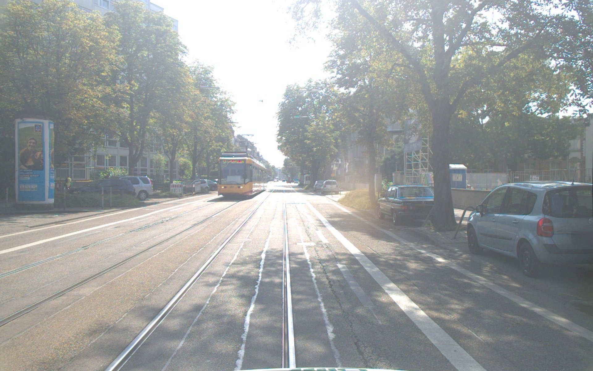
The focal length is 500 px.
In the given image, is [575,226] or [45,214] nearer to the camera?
[575,226]

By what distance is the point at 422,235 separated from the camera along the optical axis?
1461 centimetres

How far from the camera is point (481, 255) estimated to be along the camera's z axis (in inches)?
422

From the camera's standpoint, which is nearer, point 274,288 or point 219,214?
point 274,288

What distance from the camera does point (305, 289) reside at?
6.91m

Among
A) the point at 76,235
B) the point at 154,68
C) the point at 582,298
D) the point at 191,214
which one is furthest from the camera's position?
the point at 154,68

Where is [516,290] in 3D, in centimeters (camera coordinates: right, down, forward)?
(324, 154, 750)

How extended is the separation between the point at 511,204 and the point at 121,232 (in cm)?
1002

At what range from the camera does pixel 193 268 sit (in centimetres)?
839

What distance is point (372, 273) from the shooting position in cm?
821

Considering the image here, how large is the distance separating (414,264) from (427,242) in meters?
4.09

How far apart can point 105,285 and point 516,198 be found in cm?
707

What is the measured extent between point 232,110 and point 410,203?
51144mm

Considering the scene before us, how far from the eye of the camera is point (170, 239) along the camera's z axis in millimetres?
12332

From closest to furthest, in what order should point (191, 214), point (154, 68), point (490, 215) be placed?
point (490, 215) < point (191, 214) < point (154, 68)

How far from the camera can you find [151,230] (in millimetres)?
14268

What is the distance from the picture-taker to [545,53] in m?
12.7

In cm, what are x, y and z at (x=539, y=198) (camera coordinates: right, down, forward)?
(411, 26, 860)

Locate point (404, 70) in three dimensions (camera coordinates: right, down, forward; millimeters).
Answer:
(3951, -4083, 19141)

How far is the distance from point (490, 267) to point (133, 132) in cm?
3394

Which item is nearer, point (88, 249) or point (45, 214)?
point (88, 249)

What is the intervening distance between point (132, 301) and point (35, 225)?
41.6 feet

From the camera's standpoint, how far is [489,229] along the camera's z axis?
10.3m
